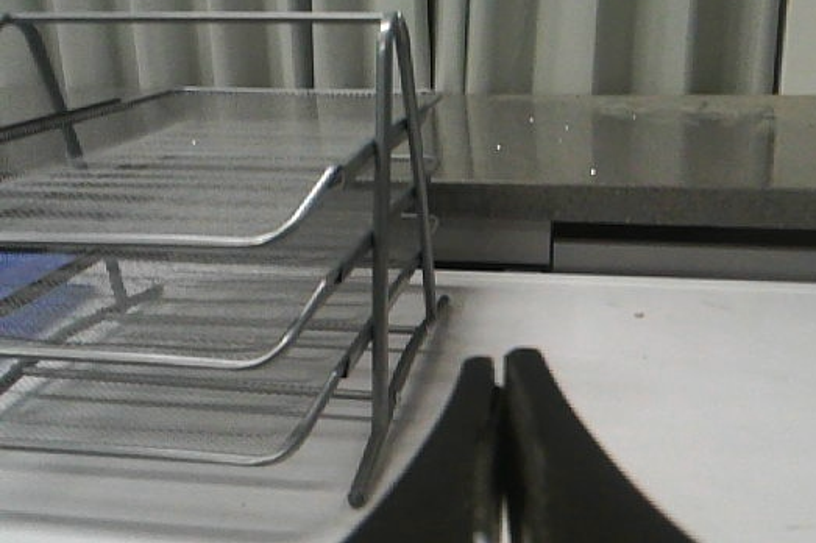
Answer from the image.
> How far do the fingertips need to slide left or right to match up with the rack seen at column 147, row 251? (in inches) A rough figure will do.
Something like 7in to the left.
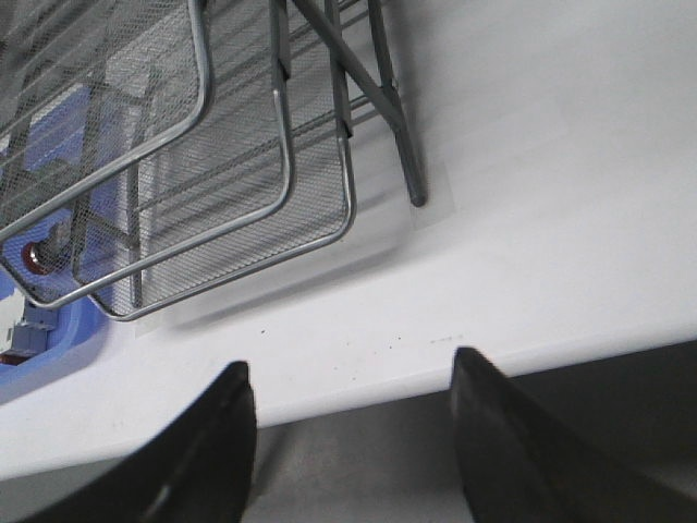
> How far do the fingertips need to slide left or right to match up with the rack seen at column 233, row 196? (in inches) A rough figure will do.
Something like 4in to the left.
